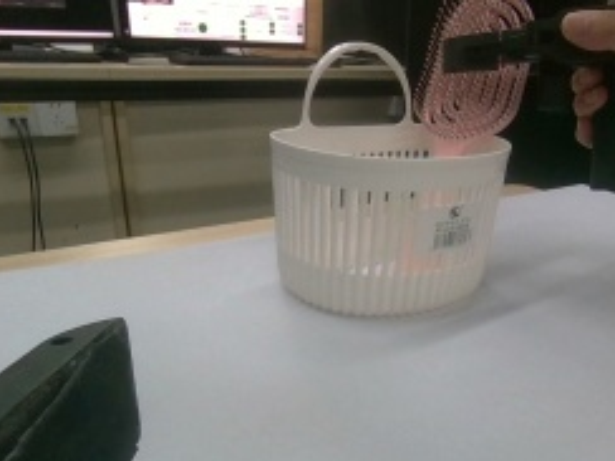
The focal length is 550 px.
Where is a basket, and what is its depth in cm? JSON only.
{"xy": [384, 207], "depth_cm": 30.5}
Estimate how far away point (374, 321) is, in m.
0.340
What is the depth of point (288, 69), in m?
1.474
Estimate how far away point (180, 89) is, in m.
1.392
